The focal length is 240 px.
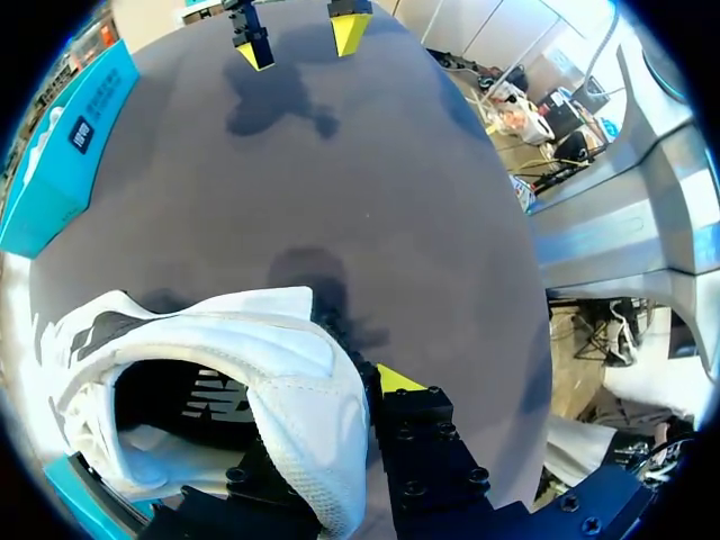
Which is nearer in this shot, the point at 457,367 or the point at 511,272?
the point at 457,367

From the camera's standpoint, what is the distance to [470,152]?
0.281 meters

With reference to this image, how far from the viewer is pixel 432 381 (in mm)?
223

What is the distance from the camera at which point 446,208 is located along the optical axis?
0.255 m

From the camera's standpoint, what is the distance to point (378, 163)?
24.7cm

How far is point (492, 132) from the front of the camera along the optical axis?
4.493ft

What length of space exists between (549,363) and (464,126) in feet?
1.284

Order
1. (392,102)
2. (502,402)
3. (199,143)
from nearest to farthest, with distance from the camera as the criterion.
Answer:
(199,143) < (502,402) < (392,102)

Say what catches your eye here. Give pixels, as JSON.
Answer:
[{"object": "white shoe", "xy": [282, 372]}]

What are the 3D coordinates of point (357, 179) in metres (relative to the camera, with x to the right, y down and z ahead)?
(-0.001, -0.102, 0.239)

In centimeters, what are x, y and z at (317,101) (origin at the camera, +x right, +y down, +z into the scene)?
(-5.3, -22.6, 24.7)

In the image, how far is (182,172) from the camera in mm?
202

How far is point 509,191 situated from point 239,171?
0.358 m

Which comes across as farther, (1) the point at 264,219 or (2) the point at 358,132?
(2) the point at 358,132

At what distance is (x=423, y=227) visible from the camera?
0.245 metres

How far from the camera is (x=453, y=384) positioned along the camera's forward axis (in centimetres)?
22.8

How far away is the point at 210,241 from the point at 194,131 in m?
0.168

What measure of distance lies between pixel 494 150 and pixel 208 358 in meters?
0.419
